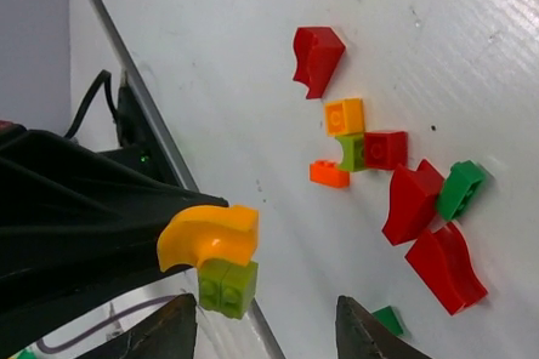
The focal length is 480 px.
**Question:** With a horizontal ruler's zero at the left edge of the photo, which has the smaller reading, the small orange brick at (324,172) or the green brick at (464,181)?
**Answer:** The small orange brick.

**Question:** If a finger tracing straight across the picture must touch the green brick at (464,181) before the small orange brick at (324,172), does it start from the left or right?
**Answer:** Right.

